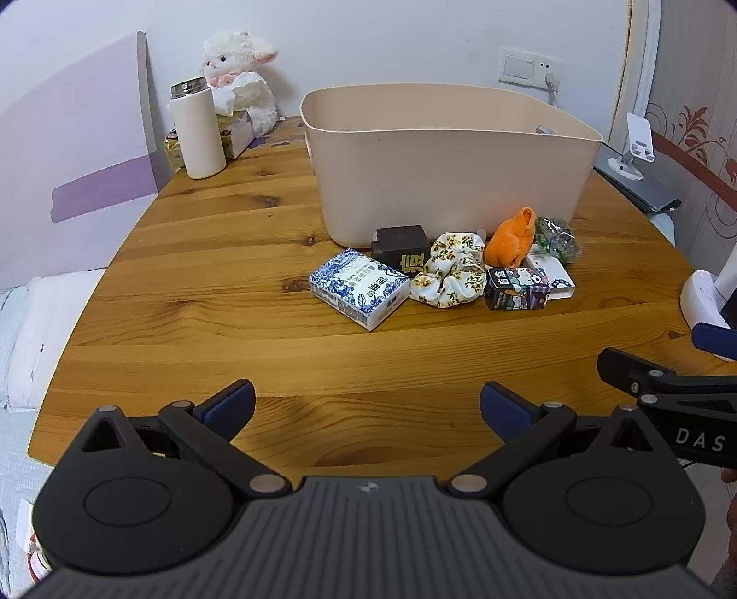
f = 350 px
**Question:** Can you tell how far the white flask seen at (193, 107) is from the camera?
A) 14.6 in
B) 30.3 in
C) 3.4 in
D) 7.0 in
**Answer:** A

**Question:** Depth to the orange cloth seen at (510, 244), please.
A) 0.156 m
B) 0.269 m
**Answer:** B

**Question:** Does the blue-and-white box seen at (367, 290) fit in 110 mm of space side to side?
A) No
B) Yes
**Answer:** B

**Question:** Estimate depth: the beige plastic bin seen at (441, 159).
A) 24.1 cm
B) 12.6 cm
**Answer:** A

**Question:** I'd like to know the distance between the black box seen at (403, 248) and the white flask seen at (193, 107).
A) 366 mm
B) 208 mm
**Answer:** A

